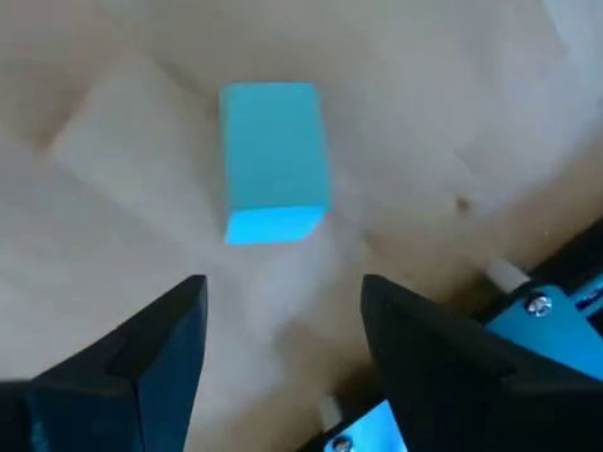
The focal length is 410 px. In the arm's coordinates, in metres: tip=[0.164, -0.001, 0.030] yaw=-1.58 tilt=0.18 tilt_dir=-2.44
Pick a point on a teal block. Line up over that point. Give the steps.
Teal block: pixel (274, 161)
Spot straight below the gripper: (266, 212)
Offset right in the picture ~ -0.001 m
Offset up in the picture ~ 0.027 m
Picture right, in the arm's axes = (cos(yaw), sin(yaw)) = (cos(-1.58), sin(-1.58)) = (-0.009, -1.000)
Picture up, in the arm's axes = (-sin(yaw), cos(yaw)) = (1.000, -0.009)
Move = offset right * picture right + offset up * picture up = -0.001 * (-0.009, -1.000) + 0.027 * (1.000, -0.009) = (0.027, 0.001) m
Target = tip + move = (0.164, -0.001) + (0.027, 0.001) = (0.191, 0.000) m
Length of the move = sqrt(0.027**2 + 0.001**2) = 0.027 m
Lined up already (within 0.02 m)? 0.027 >= 0.02, so no
